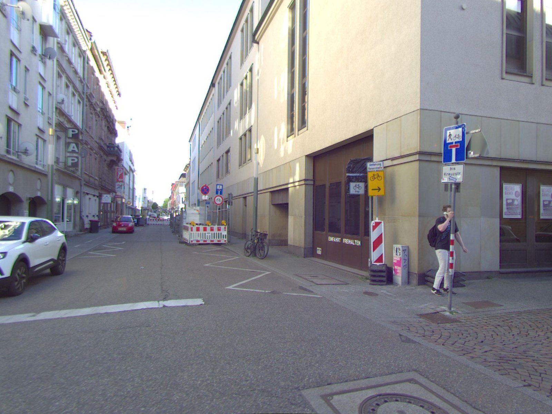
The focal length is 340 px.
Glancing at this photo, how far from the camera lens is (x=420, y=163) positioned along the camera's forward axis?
7939mm

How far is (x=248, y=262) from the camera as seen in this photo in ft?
38.3

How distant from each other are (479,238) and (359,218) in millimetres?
3520

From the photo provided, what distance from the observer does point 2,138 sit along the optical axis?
13.9 m

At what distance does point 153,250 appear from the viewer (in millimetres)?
14897

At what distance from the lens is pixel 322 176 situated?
13437mm

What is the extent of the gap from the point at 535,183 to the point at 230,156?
885 inches

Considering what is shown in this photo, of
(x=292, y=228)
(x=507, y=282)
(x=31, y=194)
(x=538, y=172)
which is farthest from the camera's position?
(x=31, y=194)

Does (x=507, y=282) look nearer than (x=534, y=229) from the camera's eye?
Yes

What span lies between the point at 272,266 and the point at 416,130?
5.66 m

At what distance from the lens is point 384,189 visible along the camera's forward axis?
8.77m

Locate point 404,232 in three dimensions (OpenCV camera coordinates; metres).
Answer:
(3.15, 0.60, 8.26)

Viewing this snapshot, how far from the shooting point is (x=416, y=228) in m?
7.84

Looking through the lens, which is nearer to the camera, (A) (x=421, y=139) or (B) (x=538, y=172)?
(A) (x=421, y=139)

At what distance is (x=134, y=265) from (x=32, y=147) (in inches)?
436

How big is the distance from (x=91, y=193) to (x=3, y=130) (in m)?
17.9

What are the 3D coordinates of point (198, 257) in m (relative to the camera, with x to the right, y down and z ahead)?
(-2.92, 1.83, 12.88)

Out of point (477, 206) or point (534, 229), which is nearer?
point (477, 206)

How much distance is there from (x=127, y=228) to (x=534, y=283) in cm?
2900

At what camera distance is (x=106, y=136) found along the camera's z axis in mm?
39160

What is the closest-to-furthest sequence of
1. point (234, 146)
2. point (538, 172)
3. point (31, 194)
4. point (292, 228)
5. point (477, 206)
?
point (477, 206)
point (538, 172)
point (292, 228)
point (31, 194)
point (234, 146)

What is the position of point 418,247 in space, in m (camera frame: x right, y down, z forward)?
(3.35, 0.92, 7.89)

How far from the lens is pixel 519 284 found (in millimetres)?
7504
